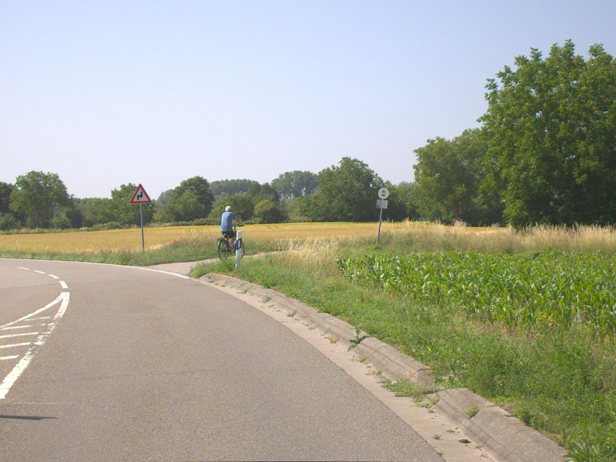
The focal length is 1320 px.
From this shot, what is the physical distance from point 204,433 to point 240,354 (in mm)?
5036

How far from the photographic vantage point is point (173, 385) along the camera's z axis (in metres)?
11.5

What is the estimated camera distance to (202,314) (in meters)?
19.8

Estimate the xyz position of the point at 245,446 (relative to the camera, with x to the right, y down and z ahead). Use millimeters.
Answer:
(-403, 1382, 8536)

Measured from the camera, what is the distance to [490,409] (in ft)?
30.4

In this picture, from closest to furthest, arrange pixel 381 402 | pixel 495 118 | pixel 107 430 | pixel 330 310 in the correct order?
pixel 107 430 → pixel 381 402 → pixel 330 310 → pixel 495 118

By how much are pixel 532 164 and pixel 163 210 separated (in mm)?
26185

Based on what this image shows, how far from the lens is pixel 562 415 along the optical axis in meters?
8.61

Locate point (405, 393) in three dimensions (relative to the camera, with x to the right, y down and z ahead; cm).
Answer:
(82, 135, 1105)

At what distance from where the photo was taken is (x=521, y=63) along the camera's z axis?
234ft

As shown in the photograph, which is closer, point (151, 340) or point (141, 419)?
point (141, 419)

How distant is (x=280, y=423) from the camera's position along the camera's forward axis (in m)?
9.49

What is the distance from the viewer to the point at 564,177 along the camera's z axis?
69467mm

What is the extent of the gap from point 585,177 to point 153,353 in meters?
59.8

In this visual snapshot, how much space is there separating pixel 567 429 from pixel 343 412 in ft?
7.35

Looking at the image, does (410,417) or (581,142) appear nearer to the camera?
(410,417)

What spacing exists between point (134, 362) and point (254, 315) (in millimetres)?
6446

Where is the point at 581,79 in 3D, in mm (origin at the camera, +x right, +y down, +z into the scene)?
(13961, -7685, 67452)

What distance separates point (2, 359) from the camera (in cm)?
1370

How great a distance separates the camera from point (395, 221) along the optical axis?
51239 mm

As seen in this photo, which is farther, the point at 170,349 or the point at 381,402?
the point at 170,349

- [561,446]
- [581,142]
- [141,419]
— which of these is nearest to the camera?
[561,446]

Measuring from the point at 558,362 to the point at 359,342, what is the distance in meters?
4.45
